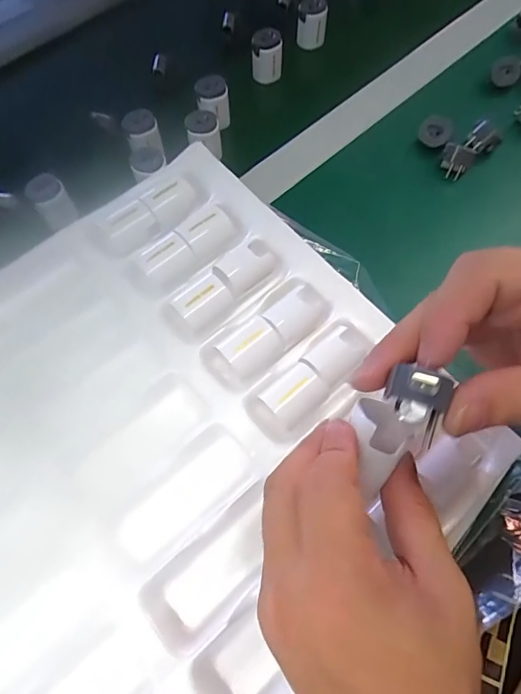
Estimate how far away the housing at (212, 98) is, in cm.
43.7
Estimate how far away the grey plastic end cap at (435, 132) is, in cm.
41.5
